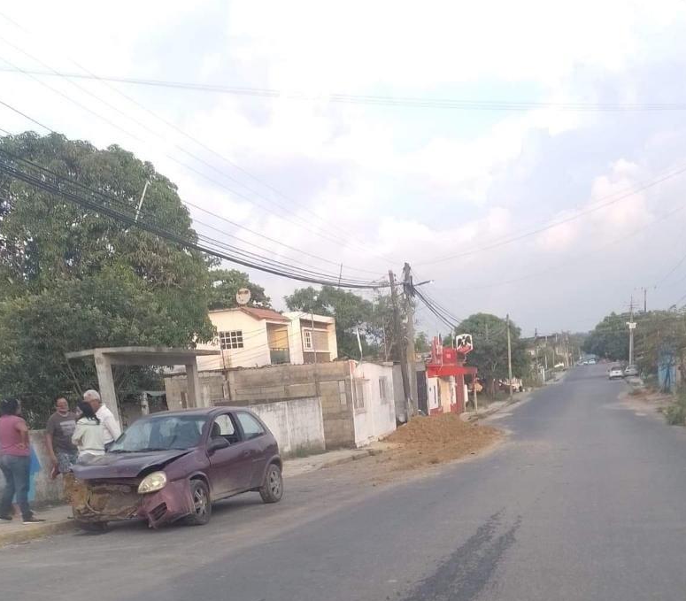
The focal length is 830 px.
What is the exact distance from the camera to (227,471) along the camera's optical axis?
11528 mm

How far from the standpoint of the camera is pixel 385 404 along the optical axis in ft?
110

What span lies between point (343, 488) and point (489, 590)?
8.99 m

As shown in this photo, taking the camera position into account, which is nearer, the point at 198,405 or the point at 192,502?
the point at 192,502

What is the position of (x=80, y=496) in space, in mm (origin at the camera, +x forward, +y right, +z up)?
(10500, -3352, -2508)

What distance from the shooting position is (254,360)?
142ft

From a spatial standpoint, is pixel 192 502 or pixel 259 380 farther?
pixel 259 380

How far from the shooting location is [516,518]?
33.6ft

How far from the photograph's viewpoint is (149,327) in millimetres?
20712

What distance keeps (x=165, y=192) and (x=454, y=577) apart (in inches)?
784

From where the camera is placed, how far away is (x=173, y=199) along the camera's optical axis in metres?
25.3

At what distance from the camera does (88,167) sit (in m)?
24.0

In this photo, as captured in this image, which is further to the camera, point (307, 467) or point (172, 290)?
point (172, 290)

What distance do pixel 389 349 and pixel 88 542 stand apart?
47606 millimetres

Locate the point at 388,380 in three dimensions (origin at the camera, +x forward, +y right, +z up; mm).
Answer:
(34293, 1881, -3324)

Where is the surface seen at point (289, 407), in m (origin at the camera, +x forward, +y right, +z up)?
(22.97, -1.48, -2.99)

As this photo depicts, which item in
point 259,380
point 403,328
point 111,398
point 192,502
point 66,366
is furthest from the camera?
point 403,328

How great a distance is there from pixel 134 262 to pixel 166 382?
582cm

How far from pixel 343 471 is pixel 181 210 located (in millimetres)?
10262

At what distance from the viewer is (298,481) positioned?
17.2 meters

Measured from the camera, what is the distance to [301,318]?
147 ft

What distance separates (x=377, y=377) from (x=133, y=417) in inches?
499

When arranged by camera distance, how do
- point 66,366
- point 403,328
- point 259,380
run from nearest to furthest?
point 66,366 < point 259,380 < point 403,328
